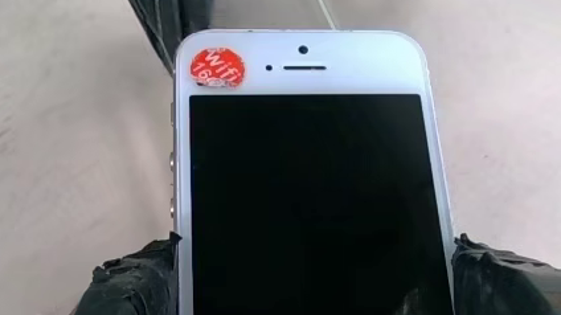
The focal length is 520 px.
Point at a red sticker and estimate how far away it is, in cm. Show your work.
Pixel: (217, 68)
Endpoints: (191, 67), (244, 67)
Span in the image = 244 − 191 = 53 px
Actual span ≈ 1.2 cm
Distance from the camera = focal length × actual span / span in the image = 520 × 1.2 / 53 = 11.8 cm
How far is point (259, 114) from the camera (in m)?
0.115
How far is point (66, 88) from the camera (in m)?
0.196
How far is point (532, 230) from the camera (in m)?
0.185
